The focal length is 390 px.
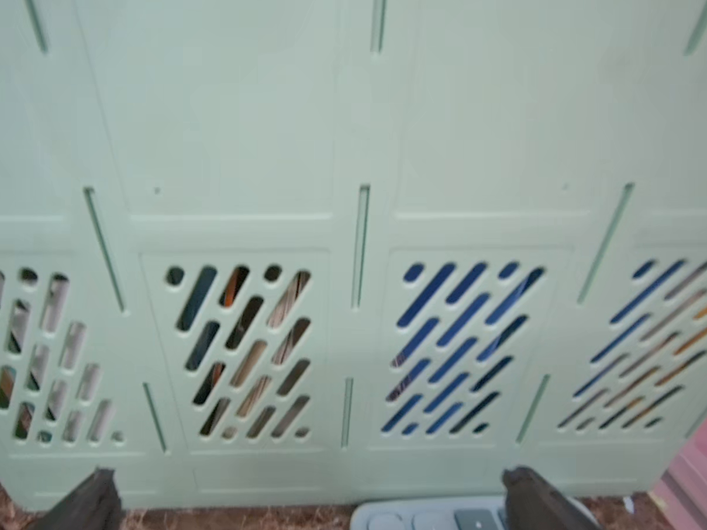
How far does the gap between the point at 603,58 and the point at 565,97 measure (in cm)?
1.1

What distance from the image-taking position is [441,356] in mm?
155

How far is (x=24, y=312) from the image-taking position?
0.125m

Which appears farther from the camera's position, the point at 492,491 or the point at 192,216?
the point at 492,491

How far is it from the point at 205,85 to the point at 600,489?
9.79 inches

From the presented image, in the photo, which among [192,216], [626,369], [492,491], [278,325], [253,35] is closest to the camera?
[253,35]

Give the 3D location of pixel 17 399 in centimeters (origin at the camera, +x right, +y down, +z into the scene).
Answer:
(-13.6, 5.1, 14.3)

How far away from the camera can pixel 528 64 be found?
0.348ft

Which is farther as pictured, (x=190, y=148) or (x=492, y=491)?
(x=492, y=491)

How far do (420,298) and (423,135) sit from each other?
0.053 meters

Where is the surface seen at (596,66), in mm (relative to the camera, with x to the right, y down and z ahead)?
(61, -47, 109)

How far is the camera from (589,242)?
137 mm

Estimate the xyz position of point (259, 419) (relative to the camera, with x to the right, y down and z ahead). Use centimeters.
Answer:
(-4.1, 6.2, 16.4)

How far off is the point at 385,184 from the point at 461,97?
0.094 feet

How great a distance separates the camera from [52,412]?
0.151 metres

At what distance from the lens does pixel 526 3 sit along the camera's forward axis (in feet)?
0.324

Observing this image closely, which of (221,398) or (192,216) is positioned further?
(221,398)

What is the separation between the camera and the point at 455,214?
0.126 m

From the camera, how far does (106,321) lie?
12.9 cm

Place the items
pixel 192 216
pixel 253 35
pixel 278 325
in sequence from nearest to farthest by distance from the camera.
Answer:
pixel 253 35
pixel 192 216
pixel 278 325

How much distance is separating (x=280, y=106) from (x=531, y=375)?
136mm

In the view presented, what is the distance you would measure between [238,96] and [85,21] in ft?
0.124

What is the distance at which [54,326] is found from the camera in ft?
0.424
